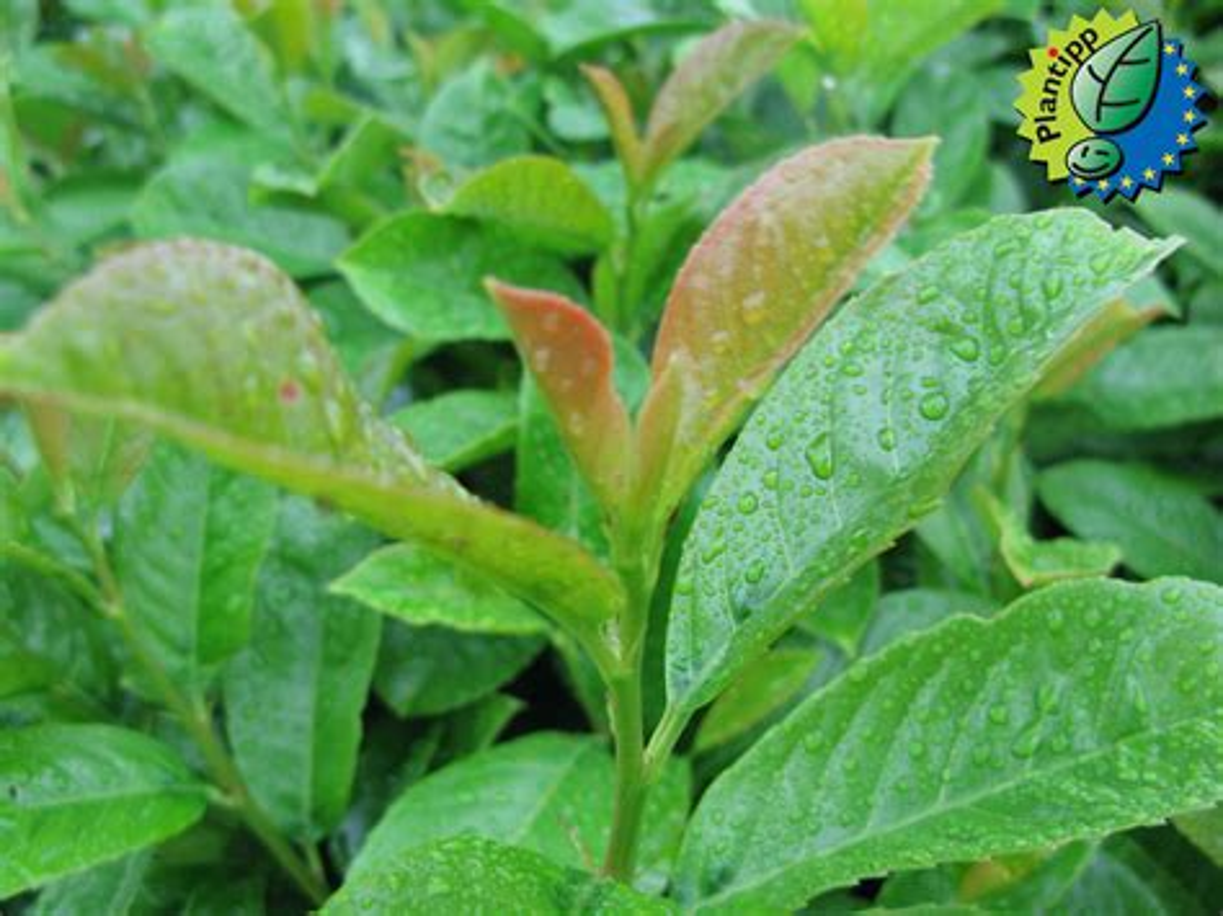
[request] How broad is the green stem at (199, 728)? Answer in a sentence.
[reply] The green stem at (199, 728) has a width of 0.5 cm.
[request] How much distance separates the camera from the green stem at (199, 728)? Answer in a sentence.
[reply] From where the picture was taken, the green stem at (199, 728) is about 39.1 cm away.
